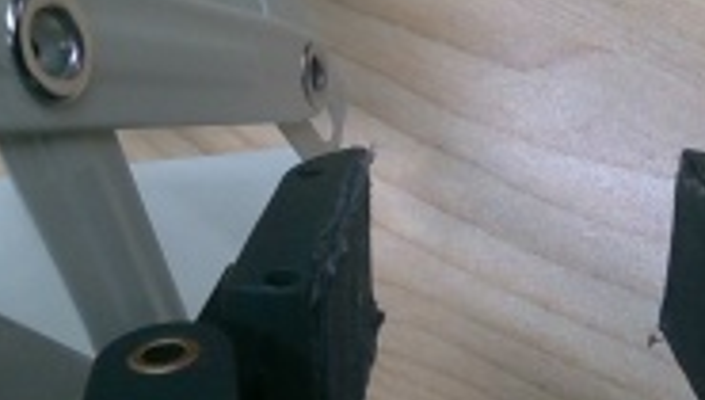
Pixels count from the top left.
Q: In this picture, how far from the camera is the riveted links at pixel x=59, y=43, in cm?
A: 7.0
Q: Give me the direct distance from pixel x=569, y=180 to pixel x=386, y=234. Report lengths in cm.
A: 3.7
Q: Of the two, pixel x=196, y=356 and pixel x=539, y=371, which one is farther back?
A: pixel x=539, y=371
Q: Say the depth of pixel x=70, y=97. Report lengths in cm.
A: 7.1
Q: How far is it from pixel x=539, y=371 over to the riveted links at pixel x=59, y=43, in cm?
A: 10.0
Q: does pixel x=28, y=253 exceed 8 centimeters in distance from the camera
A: yes
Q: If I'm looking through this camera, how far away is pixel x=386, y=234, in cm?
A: 16.1
